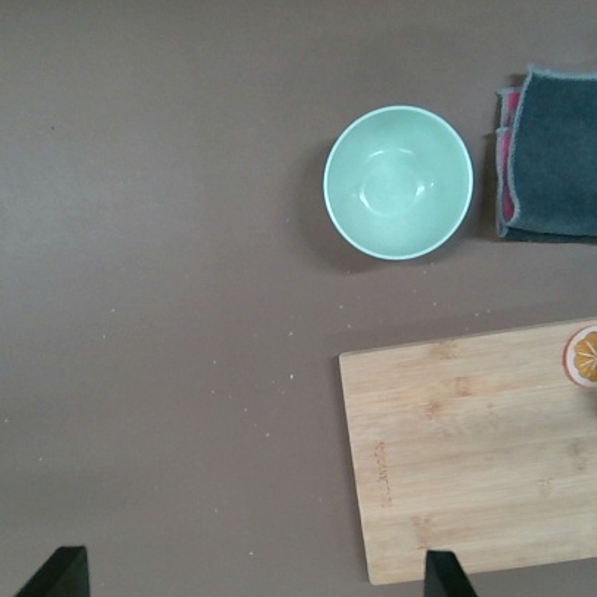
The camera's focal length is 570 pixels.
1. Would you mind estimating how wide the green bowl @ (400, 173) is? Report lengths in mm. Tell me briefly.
To fit around the green bowl @ (400, 173), the fingers should spread 120 mm.
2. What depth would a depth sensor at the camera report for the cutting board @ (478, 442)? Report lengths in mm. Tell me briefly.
Relative to the camera, the cutting board @ (478, 442) sits at a depth of 540 mm.
